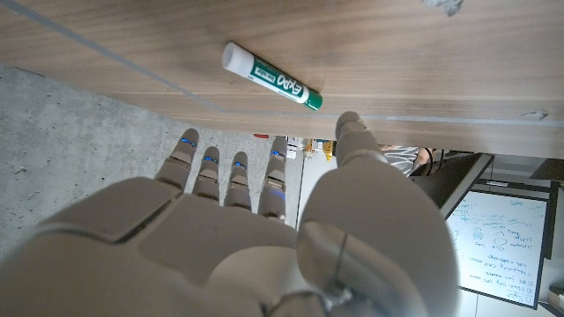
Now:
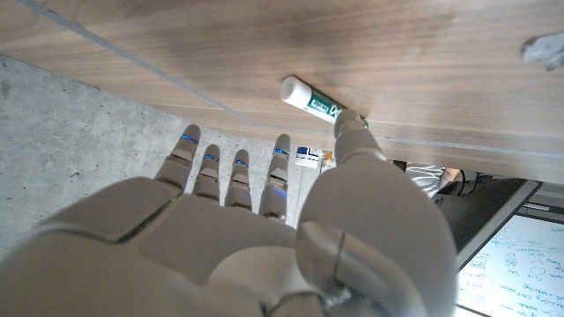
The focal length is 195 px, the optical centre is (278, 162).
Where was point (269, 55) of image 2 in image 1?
[199, 16]
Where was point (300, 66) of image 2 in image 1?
[235, 28]
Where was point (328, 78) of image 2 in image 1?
[269, 43]
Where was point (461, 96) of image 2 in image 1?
[391, 56]
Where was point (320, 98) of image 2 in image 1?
[264, 66]
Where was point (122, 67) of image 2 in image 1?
[56, 43]
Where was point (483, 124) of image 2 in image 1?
[422, 89]
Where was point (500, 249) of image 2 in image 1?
[469, 225]
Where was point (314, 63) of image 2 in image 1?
[246, 24]
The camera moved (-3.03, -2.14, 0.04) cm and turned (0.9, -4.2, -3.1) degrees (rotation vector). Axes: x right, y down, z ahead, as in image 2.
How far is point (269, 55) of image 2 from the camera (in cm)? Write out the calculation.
Match in image 1: (199, 16)
Lens distortion: small, but non-square pixels can throw off triangulation
Estimated depth: about 12.8 cm
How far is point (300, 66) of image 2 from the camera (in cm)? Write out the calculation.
Match in image 1: (235, 28)
Lens distortion: small, but non-square pixels can throw off triangulation
Estimated depth: about 13.4 cm
